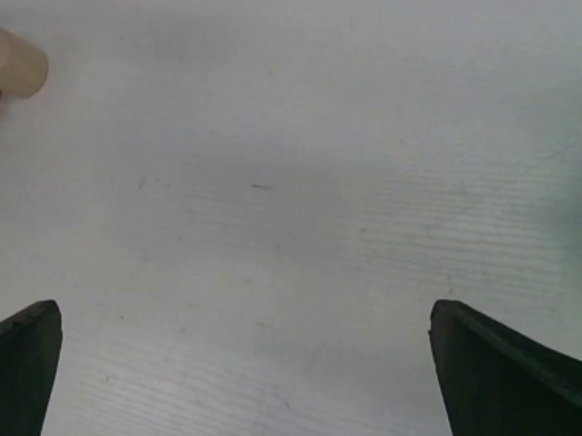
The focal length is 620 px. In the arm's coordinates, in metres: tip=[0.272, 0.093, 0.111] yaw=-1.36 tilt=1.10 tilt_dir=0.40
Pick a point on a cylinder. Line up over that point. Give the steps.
Cylinder: at (7, 62)
Spot straight below the gripper: (351, 319)
Offset right in the image ≈ -0.172 m
Offset up in the image ≈ 0.134 m
Image right, in the arm's axes = (cos(yaw), sin(yaw)) = (cos(-1.36), sin(-1.36)) = (0.209, -0.978)
Image up, in the arm's axes = (-sin(yaw), cos(yaw)) = (0.978, 0.209)
Move = offset right × image right + offset up × image up = -0.172 × (0.209, -0.978) + 0.134 × (0.978, 0.209) = (0.095, 0.196) m
Goal = tip + move = (0.272, 0.093) + (0.095, 0.196) = (0.367, 0.289) m
Distance to move = √(0.095² + 0.196²) = 0.218 m
Lined up before the move (within 0.02 m)? 0.218 ≥ 0.02, so no
